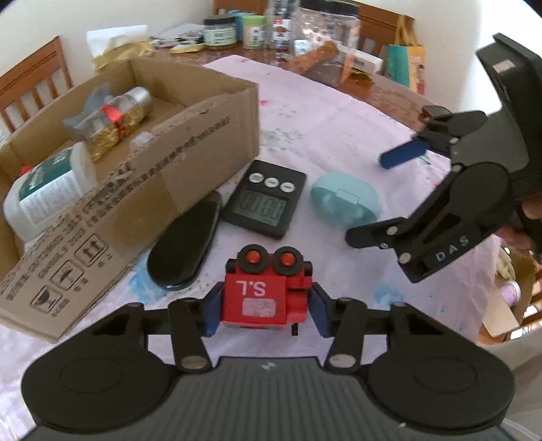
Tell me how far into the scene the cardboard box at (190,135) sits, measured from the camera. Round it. Roughly 15 centimetres
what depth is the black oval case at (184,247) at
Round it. Roughly 17 centimetres
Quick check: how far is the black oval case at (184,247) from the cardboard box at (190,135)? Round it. Roughly 8 centimetres
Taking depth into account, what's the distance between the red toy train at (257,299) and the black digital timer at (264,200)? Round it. Roughly 9 centimetres
